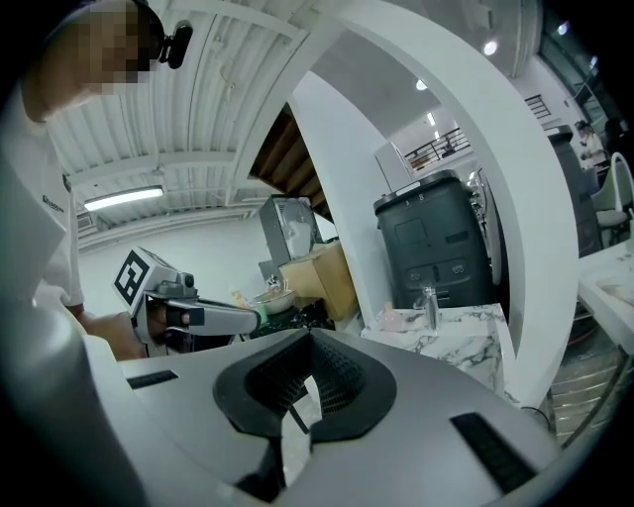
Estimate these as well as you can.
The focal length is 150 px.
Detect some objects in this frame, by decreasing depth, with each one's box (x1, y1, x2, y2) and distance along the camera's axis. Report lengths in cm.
cardboard box: [280, 242, 358, 321], 93.8 cm
metal bowl: [252, 290, 295, 315], 84.4 cm

